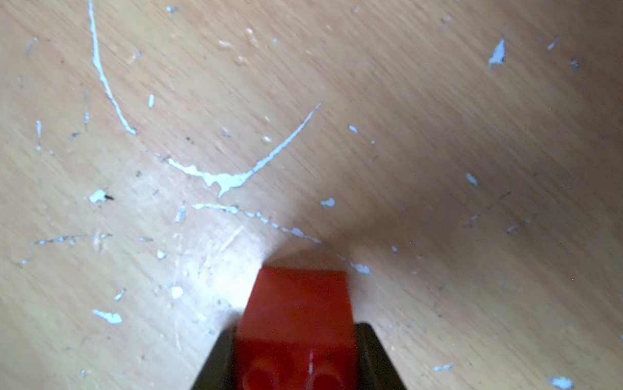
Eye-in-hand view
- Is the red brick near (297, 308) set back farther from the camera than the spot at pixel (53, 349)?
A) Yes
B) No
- B) No
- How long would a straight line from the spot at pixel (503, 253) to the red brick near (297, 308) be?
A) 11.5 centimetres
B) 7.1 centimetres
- B) 7.1 centimetres
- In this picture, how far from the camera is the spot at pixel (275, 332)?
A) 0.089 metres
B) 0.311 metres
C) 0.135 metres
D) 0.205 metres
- A) 0.089 metres
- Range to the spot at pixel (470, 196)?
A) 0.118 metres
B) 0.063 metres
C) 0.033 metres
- A) 0.118 metres
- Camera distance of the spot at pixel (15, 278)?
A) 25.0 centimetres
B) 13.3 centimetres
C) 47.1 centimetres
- B) 13.3 centimetres
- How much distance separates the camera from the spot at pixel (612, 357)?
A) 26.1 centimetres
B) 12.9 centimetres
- B) 12.9 centimetres
